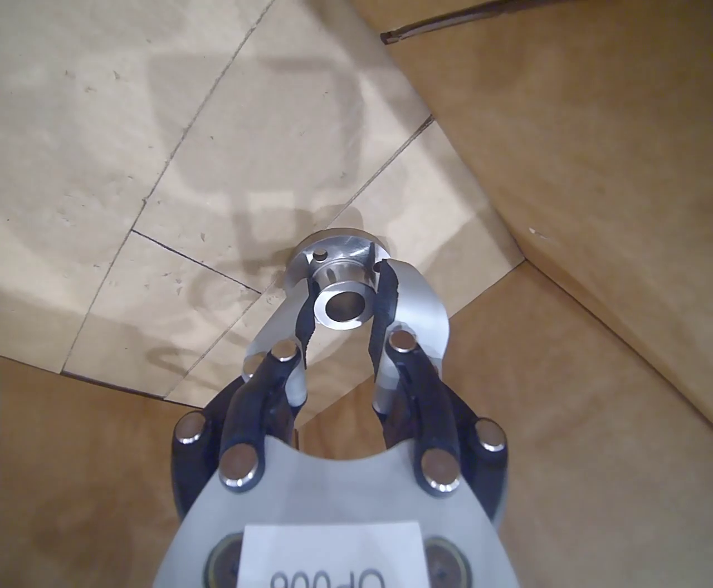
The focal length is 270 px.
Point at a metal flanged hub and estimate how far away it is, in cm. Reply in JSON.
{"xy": [340, 260], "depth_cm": 12.3}
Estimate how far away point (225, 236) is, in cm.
11.4
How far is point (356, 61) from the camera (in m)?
0.08
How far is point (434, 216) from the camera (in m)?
0.13
